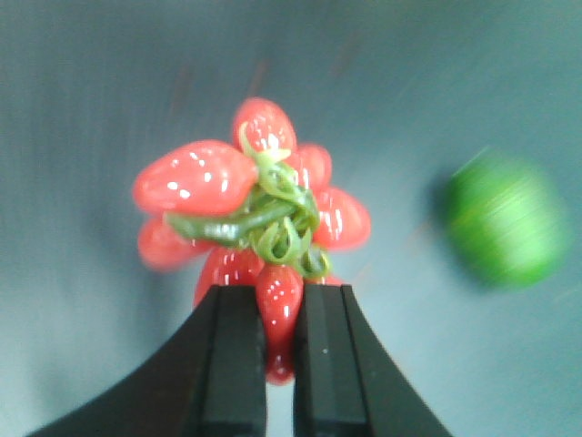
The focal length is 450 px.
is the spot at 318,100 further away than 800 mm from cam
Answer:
No
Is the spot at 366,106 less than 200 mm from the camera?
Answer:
No
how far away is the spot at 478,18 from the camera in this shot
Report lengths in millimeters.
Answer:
460 mm
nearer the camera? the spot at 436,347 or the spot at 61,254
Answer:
The spot at 61,254
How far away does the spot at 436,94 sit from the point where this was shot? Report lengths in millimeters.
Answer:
398 mm
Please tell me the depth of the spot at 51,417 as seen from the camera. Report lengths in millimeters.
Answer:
224 mm
